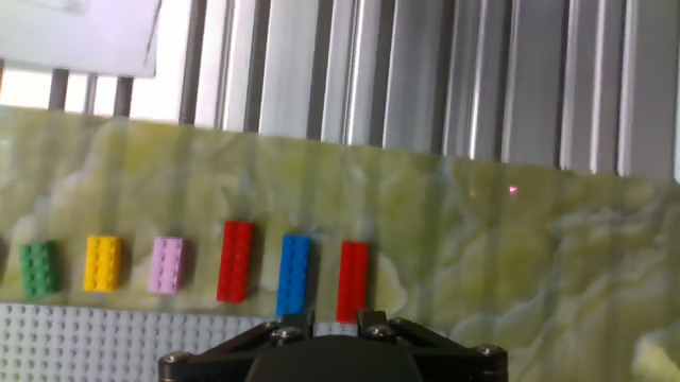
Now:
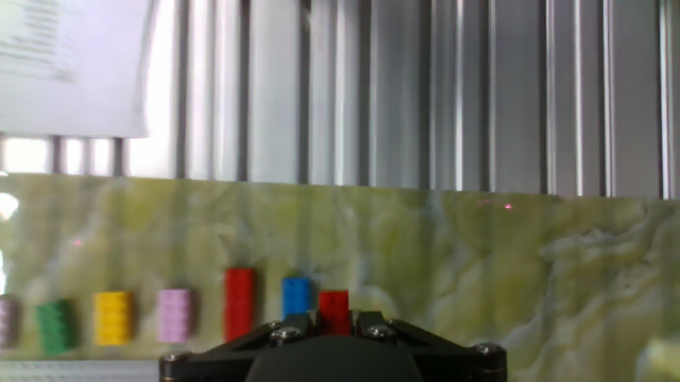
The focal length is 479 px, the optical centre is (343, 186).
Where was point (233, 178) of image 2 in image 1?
[240, 128]
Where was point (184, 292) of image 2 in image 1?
[180, 241]
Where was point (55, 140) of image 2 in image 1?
[59, 75]
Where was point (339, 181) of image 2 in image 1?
[349, 137]
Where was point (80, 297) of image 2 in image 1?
[69, 239]
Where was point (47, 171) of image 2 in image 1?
[46, 107]
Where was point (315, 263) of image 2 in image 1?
[317, 222]
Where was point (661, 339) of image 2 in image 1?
[661, 326]
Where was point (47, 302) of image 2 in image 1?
[34, 242]
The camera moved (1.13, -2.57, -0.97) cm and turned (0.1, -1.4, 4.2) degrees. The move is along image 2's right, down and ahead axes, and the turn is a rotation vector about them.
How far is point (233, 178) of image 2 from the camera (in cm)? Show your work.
Same point in image 1: (240, 128)
Lens distortion: small
With the camera's turn undone = (240, 128) rotated by (-0.1, 1.4, -4.2) degrees = (248, 136)
Parallax in y = 136 - 178 = -42 px
Pixels from centre = 136 - 186 = -50 px
Depth = (focal length × move down - pixels from centre × move ahead) / parallax = (479 × (-2.57) - (-50) × (-0.97)) / (-42) = (-1231.03 - 48.5) / (-42) = -1279.53 / (-42) = 30.5 cm
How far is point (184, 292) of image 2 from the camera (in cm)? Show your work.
Same point in image 1: (180, 241)
Lens distortion: small
With the camera's turn undone = (180, 241) rotated by (-0.1, 1.4, -4.2) degrees = (197, 253)
Parallax in y = 253 - 292 = -39 px
Pixels from centre = 253 - 186 = 67 px
Depth = (focal length × move down - pixels from centre × move ahead) / parallax = (479 × (-2.57) - 67 × (-0.97)) / (-39) = (-1231.03 - (-64.99)) / (-39) = -1166.04 / (-39) = 29.9 cm
